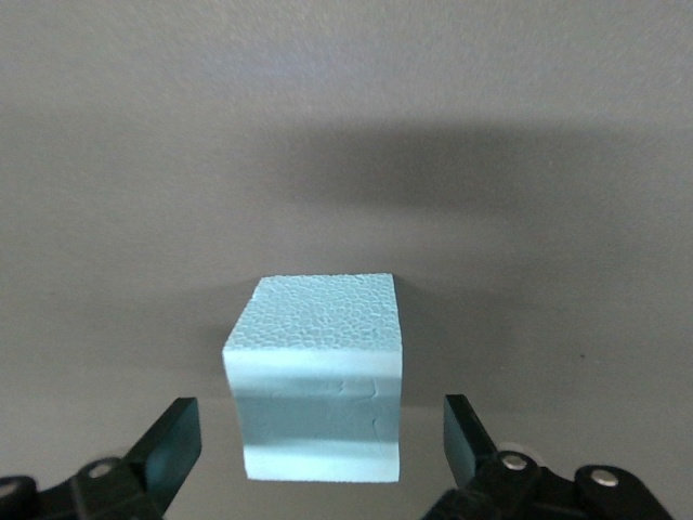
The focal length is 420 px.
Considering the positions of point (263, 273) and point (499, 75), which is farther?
point (263, 273)

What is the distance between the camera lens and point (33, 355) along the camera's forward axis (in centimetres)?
20.7

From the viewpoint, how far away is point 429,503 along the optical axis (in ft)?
0.771

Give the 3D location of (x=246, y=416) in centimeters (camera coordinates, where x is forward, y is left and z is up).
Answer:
(13.8, 3.4, -5.0)

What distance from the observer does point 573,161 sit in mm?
157

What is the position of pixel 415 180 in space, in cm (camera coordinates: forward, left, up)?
(16.3, -2.5, 3.3)

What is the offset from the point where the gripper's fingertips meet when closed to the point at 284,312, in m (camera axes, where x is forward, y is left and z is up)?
(-0.014, 0.013, 0.045)

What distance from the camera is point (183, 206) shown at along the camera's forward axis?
6.78 inches

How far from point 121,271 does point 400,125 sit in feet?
0.444

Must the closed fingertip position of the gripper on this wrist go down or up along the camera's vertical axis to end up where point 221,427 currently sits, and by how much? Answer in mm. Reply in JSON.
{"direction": "down", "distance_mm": 23}

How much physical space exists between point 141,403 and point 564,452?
0.221m

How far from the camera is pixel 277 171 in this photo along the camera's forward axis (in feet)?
0.540

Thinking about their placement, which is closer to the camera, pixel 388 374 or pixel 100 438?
pixel 388 374

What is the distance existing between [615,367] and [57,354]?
0.881 feet

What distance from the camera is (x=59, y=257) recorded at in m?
0.185

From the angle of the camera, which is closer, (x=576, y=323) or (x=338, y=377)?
(x=338, y=377)

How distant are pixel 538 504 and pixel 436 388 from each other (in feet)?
0.342

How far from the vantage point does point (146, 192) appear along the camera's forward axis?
0.560ft

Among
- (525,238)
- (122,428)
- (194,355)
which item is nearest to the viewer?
(525,238)

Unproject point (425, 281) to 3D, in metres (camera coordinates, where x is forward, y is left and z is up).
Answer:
(0.180, -0.032, -0.007)

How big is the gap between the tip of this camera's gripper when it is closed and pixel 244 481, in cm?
10.5

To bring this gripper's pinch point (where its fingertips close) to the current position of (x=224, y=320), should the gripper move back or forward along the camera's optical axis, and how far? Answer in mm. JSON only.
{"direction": "forward", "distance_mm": 29}

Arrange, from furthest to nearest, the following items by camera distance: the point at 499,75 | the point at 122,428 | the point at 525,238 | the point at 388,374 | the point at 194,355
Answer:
1. the point at 122,428
2. the point at 194,355
3. the point at 525,238
4. the point at 499,75
5. the point at 388,374

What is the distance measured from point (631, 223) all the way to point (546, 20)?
85 mm

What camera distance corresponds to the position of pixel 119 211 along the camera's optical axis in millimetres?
174

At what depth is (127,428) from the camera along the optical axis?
0.734 ft

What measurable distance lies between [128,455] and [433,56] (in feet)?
0.519
